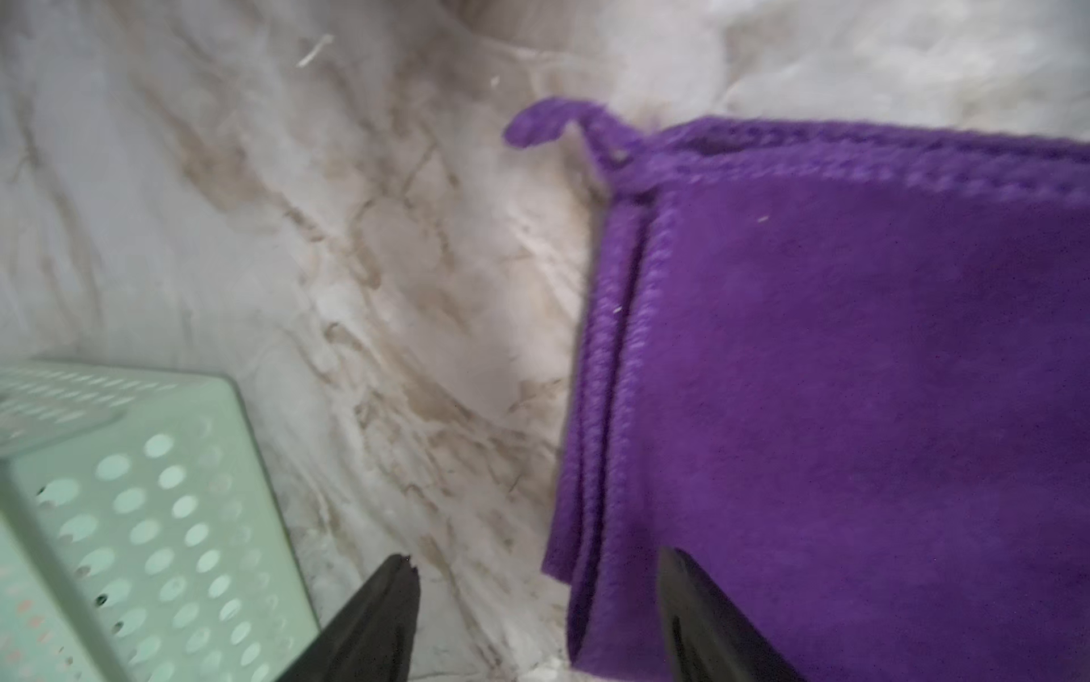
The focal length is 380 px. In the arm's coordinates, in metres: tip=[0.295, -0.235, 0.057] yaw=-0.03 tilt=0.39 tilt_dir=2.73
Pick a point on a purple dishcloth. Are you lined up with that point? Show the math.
Purple dishcloth: at (830, 420)
Where the gripper would land: (577, 479)
Gap right in the picture: about 0.065 m
Gap up in the picture: about 0.031 m
Picture right, in the arm's axes = (cos(yaw), sin(yaw)) = (cos(-0.03), sin(-0.03)) = (1.000, -0.030)
Picture up, in the arm's axes = (-sin(yaw), cos(yaw)) = (0.030, 1.000)
Move = gap right * picture right + gap up * picture up = 0.065 * (1.000, -0.030) + 0.031 * (0.030, 1.000) = (0.066, 0.029) m
New position = tip + move = (0.295, -0.235) + (0.066, 0.029) = (0.361, -0.206) m
Distance to move = sqrt(0.066^2 + 0.029^2) = 0.072 m
Lined up (within 0.02 m)? 0.072 >= 0.02, so no
